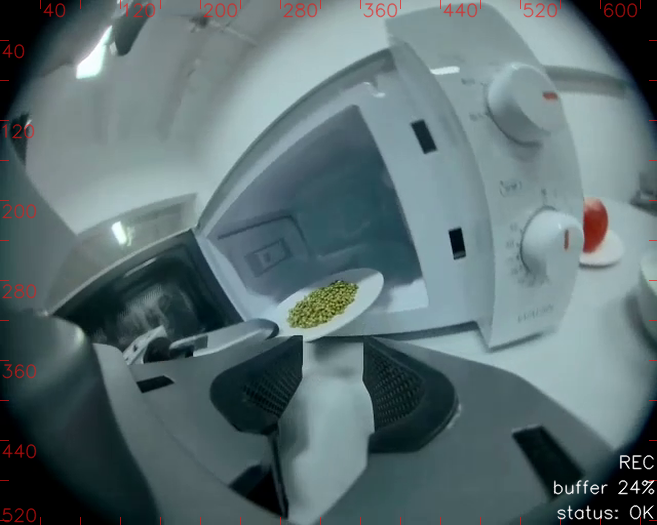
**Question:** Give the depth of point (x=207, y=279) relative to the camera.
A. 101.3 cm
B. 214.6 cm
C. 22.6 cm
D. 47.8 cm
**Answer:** C

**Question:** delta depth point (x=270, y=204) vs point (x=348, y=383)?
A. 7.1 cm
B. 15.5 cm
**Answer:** B

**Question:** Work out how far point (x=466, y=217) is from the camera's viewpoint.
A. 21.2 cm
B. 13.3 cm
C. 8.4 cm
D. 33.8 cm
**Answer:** C

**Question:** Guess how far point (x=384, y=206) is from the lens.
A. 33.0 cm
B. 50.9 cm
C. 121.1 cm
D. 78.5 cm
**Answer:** A

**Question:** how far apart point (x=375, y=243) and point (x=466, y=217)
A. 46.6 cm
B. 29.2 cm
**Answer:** B

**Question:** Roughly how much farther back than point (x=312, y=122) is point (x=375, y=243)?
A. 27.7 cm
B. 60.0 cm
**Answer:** A

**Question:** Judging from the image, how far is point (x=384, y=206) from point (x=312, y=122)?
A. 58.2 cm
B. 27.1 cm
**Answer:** B

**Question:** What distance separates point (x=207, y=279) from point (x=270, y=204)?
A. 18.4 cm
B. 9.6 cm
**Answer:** A

